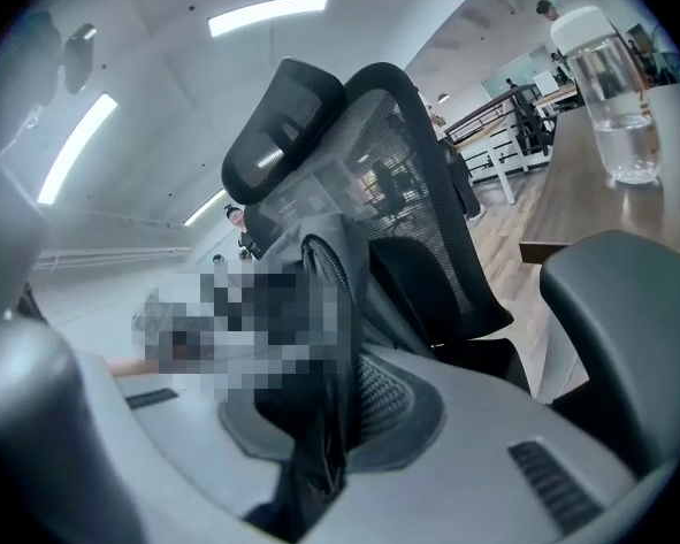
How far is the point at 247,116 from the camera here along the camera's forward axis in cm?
266.9

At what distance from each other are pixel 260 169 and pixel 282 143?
87mm

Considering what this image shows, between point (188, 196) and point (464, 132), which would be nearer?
point (464, 132)

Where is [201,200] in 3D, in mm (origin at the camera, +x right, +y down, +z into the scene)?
(-3519, -1765, 3538)

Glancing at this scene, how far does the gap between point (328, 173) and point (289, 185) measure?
0.111 metres

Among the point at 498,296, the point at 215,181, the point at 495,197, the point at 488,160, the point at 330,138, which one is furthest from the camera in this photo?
the point at 215,181

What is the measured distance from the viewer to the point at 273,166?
13.41 inches

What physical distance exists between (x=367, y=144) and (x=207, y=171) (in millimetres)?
4931

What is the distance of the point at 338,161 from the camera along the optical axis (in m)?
0.276

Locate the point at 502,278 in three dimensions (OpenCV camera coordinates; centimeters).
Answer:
(105.2, 5.9, 88.6)

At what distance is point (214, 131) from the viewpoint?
242.7 cm

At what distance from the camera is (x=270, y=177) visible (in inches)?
14.13

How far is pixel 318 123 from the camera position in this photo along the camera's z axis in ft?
0.822

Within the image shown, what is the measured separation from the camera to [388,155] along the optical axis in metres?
0.230

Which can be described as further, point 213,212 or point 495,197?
point 213,212

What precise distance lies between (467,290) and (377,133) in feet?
0.942

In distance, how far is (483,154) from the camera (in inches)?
71.37

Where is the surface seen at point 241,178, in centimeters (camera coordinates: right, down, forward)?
(-24.7, -22.8, 36.4)

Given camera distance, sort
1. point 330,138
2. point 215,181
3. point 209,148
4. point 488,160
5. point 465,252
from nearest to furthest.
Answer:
point 465,252 < point 330,138 < point 488,160 < point 209,148 < point 215,181

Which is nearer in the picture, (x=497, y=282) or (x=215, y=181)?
(x=497, y=282)

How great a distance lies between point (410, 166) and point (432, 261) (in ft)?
0.496

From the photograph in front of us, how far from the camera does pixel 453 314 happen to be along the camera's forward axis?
0.279 m

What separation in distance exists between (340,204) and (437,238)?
181 mm
